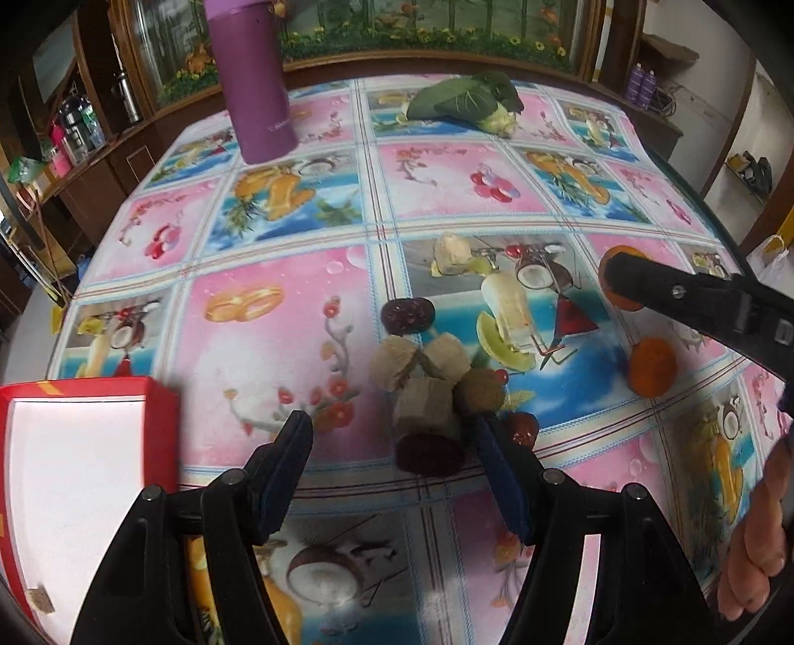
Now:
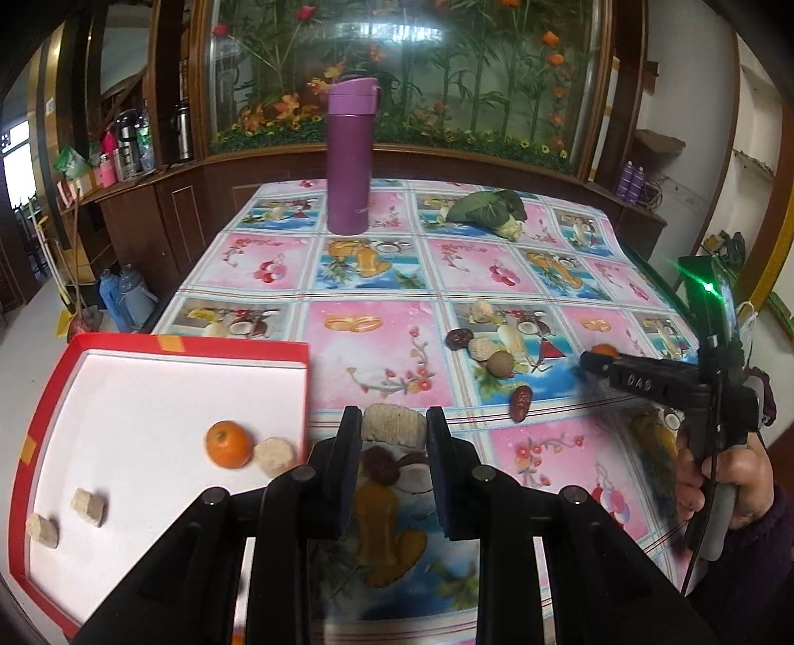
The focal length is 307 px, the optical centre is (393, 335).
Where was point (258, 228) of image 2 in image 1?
[165, 183]
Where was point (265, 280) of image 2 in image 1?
[154, 256]
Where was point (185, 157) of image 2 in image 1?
[135, 119]
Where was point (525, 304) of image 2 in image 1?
[530, 233]
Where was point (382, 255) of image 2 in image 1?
[305, 180]
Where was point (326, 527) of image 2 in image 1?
on the gripper
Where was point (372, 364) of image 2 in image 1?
[262, 380]
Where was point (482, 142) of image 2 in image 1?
[464, 40]
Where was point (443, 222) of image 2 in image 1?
[404, 121]
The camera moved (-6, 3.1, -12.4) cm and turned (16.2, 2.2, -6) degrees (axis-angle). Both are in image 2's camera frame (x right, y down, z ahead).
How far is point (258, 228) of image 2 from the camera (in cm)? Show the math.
Same point in image 1: (165, 183)
Lens distortion: too large to triangulate
Estimated depth ≈ 41.1 cm
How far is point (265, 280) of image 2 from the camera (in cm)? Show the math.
Same point in image 1: (154, 256)
Lens distortion: too large to triangulate
Estimated depth ≈ 32.8 cm
